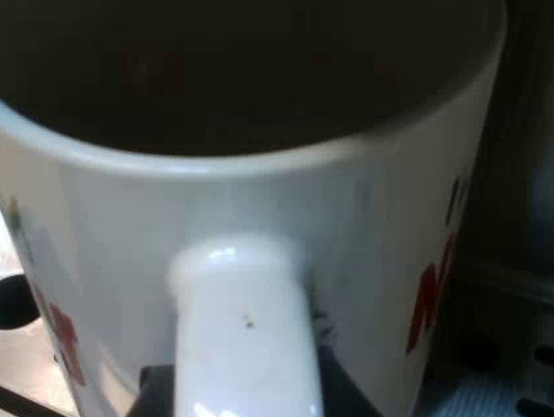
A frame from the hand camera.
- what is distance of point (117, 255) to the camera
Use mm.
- about 109 millimeters
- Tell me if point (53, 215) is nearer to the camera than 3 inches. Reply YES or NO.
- NO
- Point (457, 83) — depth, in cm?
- about 11.3 centimeters
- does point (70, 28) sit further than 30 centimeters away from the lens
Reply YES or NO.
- NO
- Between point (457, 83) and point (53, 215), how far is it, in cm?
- about 5.9 centimeters
